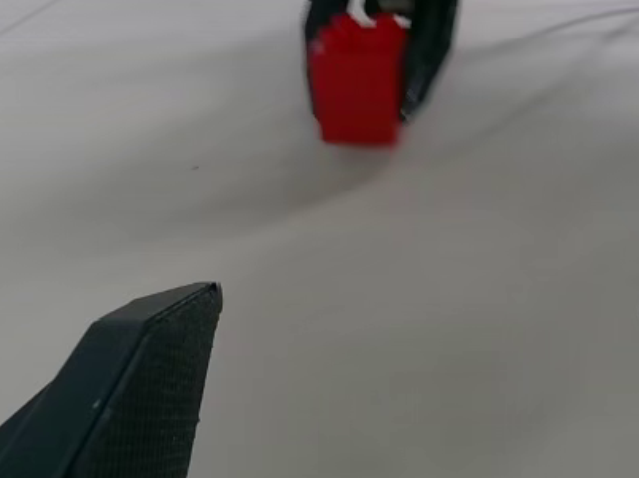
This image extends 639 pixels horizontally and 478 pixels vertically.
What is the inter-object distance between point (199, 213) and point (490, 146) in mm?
122

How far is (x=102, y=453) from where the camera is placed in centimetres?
6.3

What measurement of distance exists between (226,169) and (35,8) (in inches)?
9.59

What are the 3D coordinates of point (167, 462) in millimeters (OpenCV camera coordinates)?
(-19, 28, 78)

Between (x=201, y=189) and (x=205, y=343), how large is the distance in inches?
6.54

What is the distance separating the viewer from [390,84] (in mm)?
256

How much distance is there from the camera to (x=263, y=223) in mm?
238

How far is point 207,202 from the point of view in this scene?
0.252 metres

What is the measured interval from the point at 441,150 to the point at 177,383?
202 mm

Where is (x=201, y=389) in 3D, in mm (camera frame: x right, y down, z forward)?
(-18, 23, 95)

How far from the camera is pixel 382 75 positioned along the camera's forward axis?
0.255m

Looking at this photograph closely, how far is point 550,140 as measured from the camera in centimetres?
26.3

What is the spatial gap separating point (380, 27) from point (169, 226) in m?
0.115

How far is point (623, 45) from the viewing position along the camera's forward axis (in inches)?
12.95

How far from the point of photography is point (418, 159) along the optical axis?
26.0cm

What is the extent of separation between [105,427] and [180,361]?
2.1 cm

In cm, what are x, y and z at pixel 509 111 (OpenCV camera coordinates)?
(8.7, -5.9, 28.4)

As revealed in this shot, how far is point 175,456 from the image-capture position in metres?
0.081
